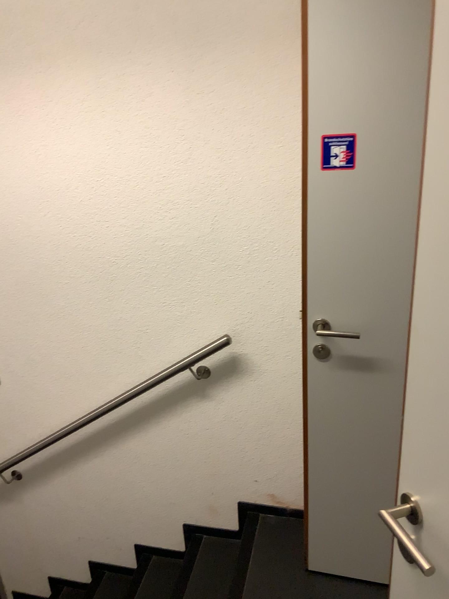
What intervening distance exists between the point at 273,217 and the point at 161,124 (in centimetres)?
49

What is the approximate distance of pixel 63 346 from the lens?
2.11 metres

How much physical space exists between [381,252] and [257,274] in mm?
516

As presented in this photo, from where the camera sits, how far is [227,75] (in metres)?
1.58

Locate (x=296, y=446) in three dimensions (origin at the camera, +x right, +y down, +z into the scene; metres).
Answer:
(0.28, 0.59, 1.91)

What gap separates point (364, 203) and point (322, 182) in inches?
5.0

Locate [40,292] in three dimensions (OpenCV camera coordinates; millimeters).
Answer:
(-753, -2, 2039)

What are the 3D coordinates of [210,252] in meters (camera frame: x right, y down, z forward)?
(-0.05, -0.15, 1.81)

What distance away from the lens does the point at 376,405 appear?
1561 millimetres

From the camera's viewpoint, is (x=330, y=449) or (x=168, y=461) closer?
(x=330, y=449)

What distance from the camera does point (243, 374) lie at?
196 cm

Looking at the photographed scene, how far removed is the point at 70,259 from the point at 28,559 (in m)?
1.76

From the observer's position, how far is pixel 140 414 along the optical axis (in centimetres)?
214

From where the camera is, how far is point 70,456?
7.60 ft

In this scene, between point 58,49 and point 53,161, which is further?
point 53,161

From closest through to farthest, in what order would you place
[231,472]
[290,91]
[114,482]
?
[290,91]
[231,472]
[114,482]

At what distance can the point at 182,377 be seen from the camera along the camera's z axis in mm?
2010

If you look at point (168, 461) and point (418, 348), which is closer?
point (418, 348)

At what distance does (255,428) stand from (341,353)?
66 cm

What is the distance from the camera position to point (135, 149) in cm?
174

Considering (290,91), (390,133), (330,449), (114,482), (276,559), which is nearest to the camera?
(390,133)

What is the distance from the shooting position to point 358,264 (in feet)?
4.66

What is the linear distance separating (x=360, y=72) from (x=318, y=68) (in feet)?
0.35
